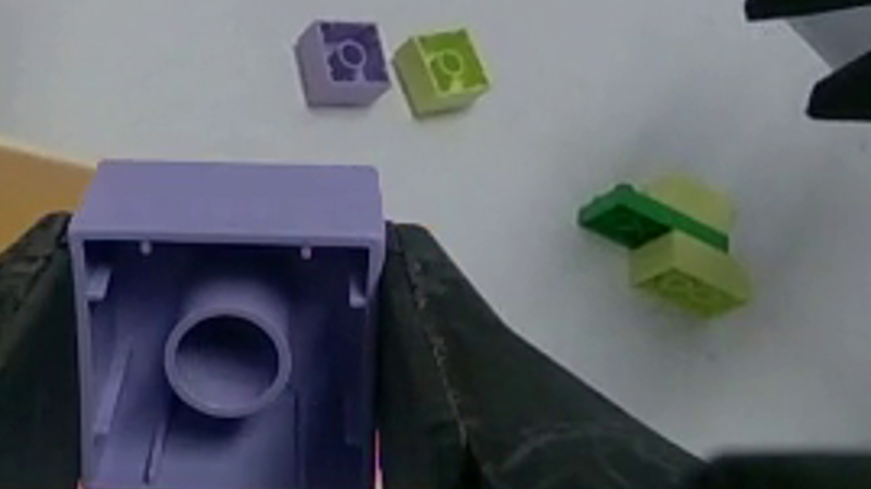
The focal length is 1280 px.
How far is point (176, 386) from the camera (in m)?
0.131
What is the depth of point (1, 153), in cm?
24.0
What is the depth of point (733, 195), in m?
0.656
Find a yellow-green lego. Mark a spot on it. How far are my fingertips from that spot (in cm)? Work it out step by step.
Where the fingertips would meet: at (234, 249), depth ≈ 14.9 cm
Yellow-green lego: at (438, 63), depth ≈ 58.0 cm
Ahead = object depth - fingertip depth = 58.0 - 14.9 = 43.1 cm
Right of the fingertips ≈ 7.8 cm
Down from the fingertips ≈ -3.6 cm
Distance = √(ahead² + right² + down²) = √(43.1² + 7.8² + (-3.6)²) = 43.9 cm
